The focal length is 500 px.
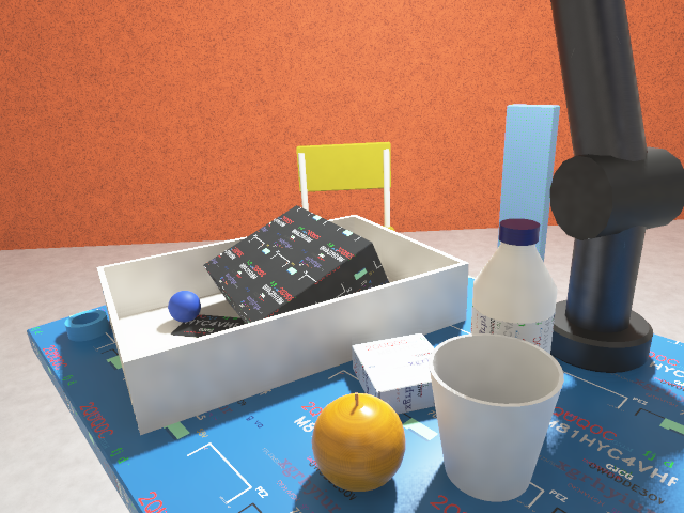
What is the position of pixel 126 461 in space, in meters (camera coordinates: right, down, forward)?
(-0.178, 0.169, 0.412)

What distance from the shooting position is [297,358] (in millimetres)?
501

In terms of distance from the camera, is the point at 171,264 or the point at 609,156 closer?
the point at 609,156

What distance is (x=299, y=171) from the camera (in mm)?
2250

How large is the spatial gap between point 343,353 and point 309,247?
5.23 inches

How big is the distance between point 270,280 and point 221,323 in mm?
113

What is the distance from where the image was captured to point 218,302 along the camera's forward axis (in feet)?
2.233

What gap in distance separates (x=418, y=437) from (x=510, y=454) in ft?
0.339

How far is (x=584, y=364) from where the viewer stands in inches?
19.54

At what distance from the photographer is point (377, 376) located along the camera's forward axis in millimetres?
457

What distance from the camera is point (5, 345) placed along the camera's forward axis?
2385 mm

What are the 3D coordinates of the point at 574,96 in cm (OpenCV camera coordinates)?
(21.9, -15.1, 46.9)

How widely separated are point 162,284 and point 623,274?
1.793 feet

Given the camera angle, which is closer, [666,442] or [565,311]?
[666,442]

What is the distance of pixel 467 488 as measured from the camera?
36.1 centimetres

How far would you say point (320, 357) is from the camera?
51.4cm

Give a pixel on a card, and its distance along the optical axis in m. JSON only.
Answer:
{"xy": [206, 325], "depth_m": 0.620}

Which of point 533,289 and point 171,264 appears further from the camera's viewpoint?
point 171,264

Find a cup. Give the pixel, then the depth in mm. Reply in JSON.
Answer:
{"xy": [488, 432], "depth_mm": 324}

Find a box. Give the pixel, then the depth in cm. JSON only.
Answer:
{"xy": [397, 371], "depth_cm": 46.4}
